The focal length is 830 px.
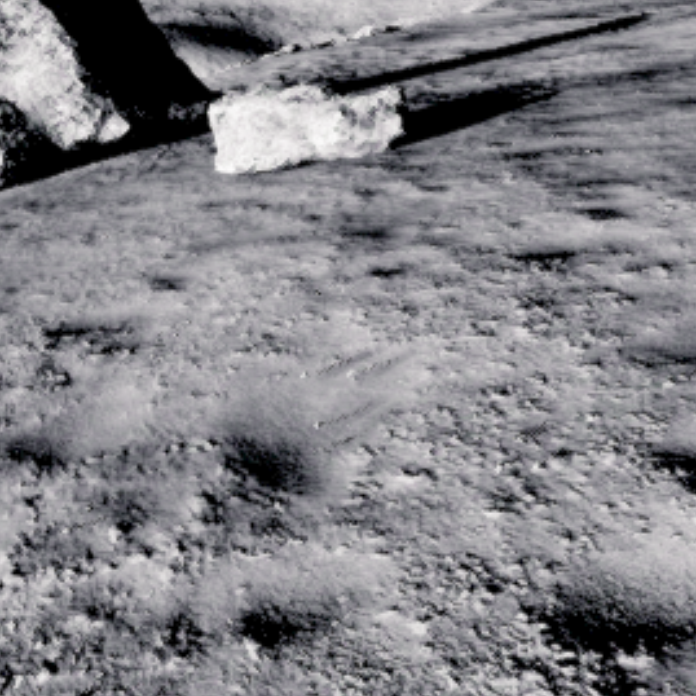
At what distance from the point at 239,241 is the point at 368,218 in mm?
1408

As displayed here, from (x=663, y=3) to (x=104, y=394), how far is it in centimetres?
4838

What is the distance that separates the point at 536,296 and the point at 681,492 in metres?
2.59

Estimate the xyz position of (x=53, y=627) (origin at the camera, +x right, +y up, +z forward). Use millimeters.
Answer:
(-1254, -1222, 3820)

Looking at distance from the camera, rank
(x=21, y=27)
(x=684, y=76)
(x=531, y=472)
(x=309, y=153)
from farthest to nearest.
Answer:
(x=21, y=27), (x=684, y=76), (x=309, y=153), (x=531, y=472)

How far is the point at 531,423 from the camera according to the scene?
14.3 ft

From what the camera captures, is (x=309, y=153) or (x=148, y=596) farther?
(x=309, y=153)

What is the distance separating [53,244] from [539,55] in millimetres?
17371

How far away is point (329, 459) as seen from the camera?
14.9 ft

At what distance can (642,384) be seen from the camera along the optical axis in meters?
4.42

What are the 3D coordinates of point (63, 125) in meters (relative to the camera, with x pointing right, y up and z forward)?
(-5.85, 4.69, 18.68)

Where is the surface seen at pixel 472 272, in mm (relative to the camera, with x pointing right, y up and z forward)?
(1028, 603, 6608)

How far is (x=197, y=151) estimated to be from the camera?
17450 mm

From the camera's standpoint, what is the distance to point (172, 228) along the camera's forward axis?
10424mm

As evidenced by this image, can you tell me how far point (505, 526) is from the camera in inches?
143

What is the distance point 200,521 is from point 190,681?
3.62 ft

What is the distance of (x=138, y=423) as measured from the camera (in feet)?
18.2

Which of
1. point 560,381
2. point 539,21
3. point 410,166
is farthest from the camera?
point 539,21

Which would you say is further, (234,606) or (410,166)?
(410,166)

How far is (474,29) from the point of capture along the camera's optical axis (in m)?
49.0

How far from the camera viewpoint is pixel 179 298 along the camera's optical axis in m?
7.71

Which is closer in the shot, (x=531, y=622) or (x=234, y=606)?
(x=531, y=622)

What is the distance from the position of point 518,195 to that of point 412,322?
10.1ft
